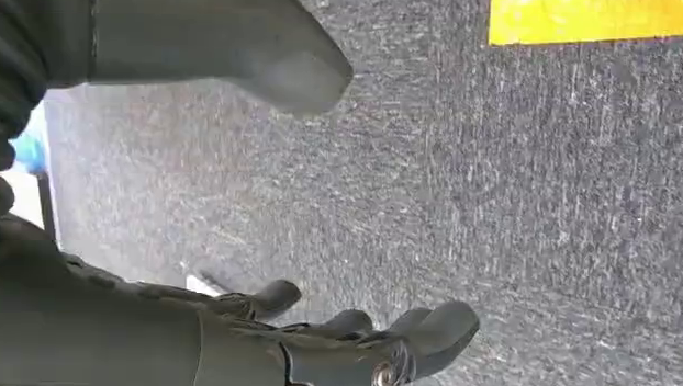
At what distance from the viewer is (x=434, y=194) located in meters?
0.728

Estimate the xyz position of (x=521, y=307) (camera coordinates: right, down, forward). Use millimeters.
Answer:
(246, 158, 643)

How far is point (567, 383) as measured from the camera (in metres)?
0.608

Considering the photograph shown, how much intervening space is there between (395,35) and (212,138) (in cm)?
64.0

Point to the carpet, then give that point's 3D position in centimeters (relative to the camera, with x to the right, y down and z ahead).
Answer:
(594, 216), at (29.8, 2.8, 55.3)

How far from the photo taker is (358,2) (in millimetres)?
791

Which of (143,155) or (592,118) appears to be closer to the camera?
(592,118)

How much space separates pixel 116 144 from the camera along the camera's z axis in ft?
5.672

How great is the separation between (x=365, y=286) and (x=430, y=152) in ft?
0.974

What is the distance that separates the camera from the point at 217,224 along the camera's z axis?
1276 mm

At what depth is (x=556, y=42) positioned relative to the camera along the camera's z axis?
561 mm

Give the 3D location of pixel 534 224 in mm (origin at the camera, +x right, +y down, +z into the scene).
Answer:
(250, 41, 611)

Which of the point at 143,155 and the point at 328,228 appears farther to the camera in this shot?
the point at 143,155

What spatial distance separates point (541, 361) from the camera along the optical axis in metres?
0.632

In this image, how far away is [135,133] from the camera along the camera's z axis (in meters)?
1.586

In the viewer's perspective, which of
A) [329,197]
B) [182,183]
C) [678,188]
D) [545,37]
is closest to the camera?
[678,188]

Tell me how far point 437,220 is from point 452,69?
0.225m

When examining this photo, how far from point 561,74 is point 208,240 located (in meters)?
1.039
